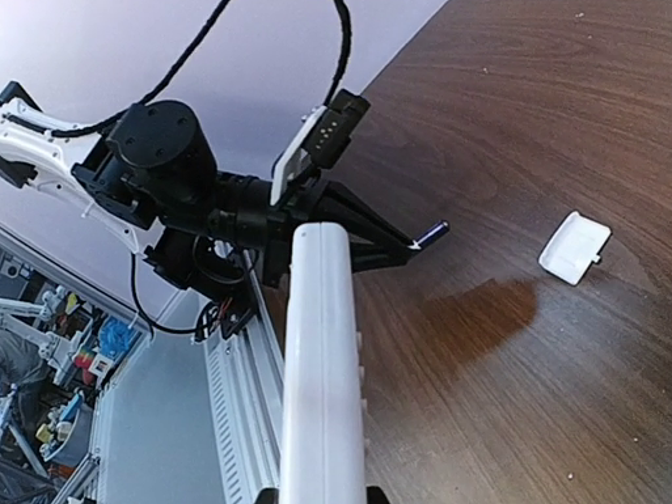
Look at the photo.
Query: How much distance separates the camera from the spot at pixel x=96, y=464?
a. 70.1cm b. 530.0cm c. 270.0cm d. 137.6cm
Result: a.
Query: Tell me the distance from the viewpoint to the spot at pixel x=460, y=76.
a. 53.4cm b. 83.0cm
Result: a.
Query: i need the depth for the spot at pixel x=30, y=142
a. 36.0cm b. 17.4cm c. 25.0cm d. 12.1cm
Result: a.
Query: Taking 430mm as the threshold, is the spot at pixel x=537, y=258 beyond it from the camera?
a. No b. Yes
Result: a.
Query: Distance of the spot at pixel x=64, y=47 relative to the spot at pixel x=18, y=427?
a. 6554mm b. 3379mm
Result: b.
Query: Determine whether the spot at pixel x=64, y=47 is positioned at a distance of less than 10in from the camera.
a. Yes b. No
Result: b.
